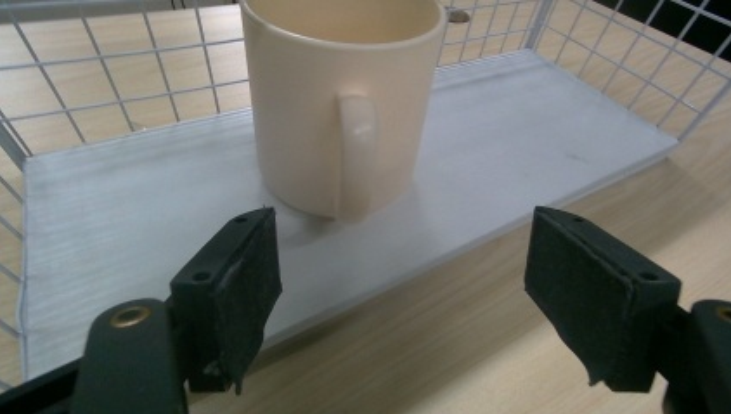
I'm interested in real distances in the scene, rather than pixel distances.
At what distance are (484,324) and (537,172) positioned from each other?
0.356 feet

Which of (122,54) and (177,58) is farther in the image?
(177,58)

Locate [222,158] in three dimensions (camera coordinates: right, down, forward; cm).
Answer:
(-8.1, -2.7, 21.2)

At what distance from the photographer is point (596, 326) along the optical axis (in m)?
0.07

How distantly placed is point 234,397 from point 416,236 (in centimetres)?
10.6

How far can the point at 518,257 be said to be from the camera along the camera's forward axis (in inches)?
8.17

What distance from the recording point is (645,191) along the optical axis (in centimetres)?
25.8

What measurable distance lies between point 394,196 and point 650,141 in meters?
0.21

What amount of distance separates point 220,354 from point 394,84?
0.11 m

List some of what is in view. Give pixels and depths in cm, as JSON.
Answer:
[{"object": "mug", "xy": [345, 104], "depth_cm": 12.9}]

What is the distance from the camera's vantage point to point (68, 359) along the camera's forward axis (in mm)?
134

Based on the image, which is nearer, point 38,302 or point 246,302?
point 246,302

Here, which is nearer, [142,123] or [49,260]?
[49,260]

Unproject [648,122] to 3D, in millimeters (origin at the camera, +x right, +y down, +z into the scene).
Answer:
(222, -66, 292)

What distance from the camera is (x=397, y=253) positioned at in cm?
18.1

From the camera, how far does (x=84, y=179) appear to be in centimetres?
19.1

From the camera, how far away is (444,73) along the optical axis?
0.31 meters

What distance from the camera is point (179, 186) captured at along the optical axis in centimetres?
19.5
